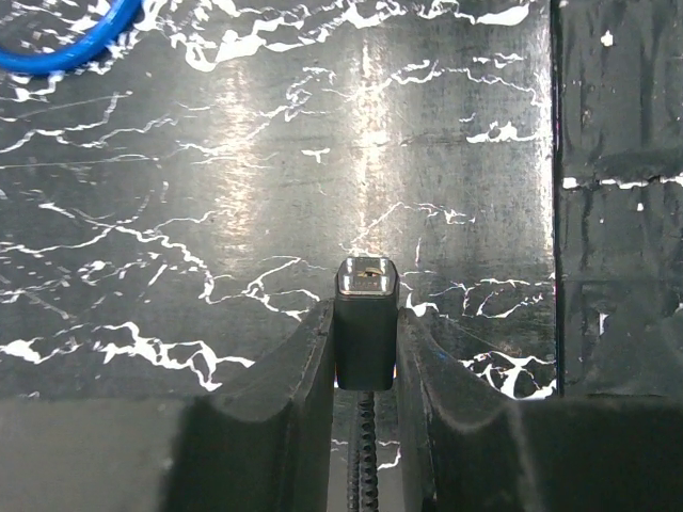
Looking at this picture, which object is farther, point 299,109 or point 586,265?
point 299,109

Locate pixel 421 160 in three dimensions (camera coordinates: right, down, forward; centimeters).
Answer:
(4.5, -5.3, 25.7)

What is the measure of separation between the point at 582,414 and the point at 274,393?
0.058 meters

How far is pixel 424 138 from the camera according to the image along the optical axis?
0.257 meters

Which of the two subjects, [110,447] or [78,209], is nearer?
[110,447]

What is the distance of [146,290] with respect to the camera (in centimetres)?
30.2

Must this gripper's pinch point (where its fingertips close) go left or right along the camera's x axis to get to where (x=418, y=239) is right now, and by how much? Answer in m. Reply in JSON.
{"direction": "right", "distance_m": 0.036}

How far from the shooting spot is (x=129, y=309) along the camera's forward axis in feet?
1.002

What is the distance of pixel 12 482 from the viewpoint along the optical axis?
3.2 cm

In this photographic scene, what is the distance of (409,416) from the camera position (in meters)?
0.099

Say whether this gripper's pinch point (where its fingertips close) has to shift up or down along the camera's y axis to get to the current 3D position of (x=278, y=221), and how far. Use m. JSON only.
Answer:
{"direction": "up", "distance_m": 0.040}

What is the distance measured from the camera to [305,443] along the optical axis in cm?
8.5

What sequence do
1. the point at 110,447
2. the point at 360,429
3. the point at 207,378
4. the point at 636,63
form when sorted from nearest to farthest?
the point at 110,447 → the point at 360,429 → the point at 636,63 → the point at 207,378

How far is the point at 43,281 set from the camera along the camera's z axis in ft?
1.059

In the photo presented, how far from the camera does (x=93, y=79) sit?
0.313 metres

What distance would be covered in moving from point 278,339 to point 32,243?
0.187 meters

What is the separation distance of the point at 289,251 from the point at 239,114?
89 mm

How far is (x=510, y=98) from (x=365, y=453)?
0.198 meters

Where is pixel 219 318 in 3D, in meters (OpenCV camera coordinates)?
(-0.075, 0.038, 0.289)

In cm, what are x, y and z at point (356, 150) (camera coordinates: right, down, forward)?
(0.9, -6.0, 26.7)

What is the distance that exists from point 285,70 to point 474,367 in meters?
0.204

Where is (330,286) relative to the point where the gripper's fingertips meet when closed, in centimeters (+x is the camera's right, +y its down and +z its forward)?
(-1.4, -0.1, 12.1)

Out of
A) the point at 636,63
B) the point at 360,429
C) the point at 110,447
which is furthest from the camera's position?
the point at 636,63

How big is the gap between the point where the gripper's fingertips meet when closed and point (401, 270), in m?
0.114

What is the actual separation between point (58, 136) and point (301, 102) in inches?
6.77

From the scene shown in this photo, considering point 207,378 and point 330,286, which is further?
point 207,378

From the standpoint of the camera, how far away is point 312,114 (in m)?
0.274
